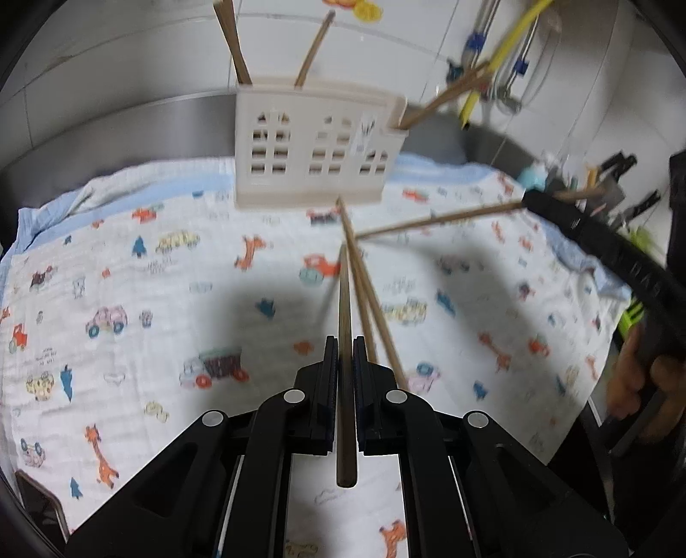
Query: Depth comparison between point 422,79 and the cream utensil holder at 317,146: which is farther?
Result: point 422,79
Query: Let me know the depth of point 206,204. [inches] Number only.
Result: 10.7
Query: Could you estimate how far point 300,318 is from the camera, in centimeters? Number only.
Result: 21.7
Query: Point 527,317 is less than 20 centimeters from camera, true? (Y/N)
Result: N
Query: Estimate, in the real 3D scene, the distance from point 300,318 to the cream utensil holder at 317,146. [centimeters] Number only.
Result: 16.9
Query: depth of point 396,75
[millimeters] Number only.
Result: 339
